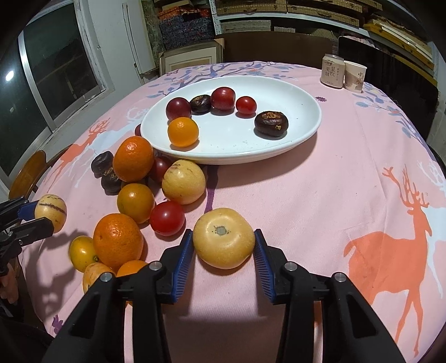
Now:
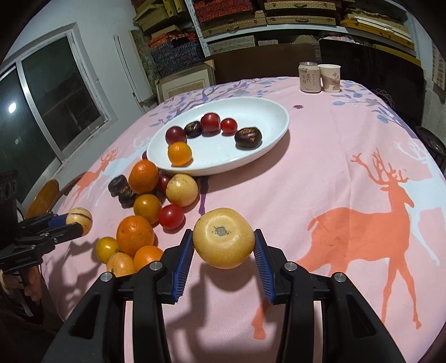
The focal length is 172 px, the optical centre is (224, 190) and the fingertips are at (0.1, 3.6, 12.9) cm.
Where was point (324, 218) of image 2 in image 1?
[361, 243]
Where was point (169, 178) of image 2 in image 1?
[167, 163]
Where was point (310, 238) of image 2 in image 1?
[347, 267]
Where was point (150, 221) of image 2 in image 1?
[138, 221]
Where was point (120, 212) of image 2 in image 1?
[102, 200]
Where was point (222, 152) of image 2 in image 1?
[238, 137]
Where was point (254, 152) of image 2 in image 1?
[280, 144]
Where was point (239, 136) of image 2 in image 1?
[261, 121]
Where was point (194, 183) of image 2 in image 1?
[202, 174]
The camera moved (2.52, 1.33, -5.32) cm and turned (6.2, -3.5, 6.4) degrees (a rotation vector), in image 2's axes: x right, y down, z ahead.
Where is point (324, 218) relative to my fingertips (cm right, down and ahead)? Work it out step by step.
Match in image 1: (361, 243)
Lens distortion: too large to triangulate
Estimated depth: about 14.5 cm
Right of the camera: about 9.6 cm
Down from the camera: about 2.7 cm
Offset = (right, down, depth) - fingertips = (9.6, 2.7, 14.5) - (0.1, 3.6, 12.9) = (9.5, -0.9, 1.6) cm
Is that point where the fingertips would close? no
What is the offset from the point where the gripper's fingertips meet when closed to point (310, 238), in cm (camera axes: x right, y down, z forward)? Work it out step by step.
Match in image 1: (347, 267)
Lens distortion: too large to triangulate
Estimated depth: about 13.7 cm
Right of the camera: about 7.8 cm
Down from the camera: about 4.3 cm
Offset = (right, down, depth) - fingertips = (7.8, 4.3, 13.7) - (0.1, 3.6, 12.9) = (7.7, 0.7, 0.8) cm
Is that point where the fingertips would close? no
